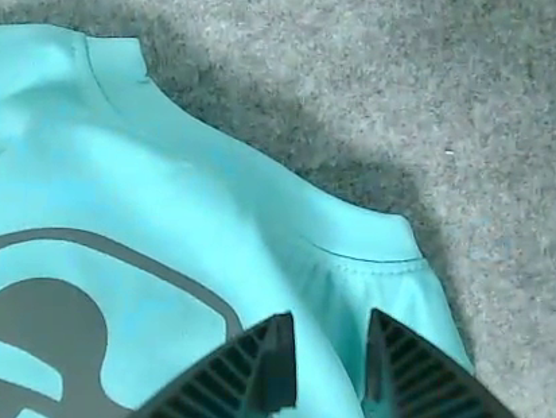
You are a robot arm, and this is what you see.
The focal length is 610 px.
depth from camera for the point at (439, 391)
Reply in plain English. Depth: 101 millimeters.
camera to the point at (229, 12) distance pls
Reply in plain English. The depth is 243 millimeters.
Compared to the point at (144, 278), how much farther from the lens is the point at (547, 78)? Reply in plain English. Something like 41 millimeters.
From the camera's point of view, how much farther is the point at (431, 135) than the point at (7, 384)? Reply in plain English. 65 millimeters.
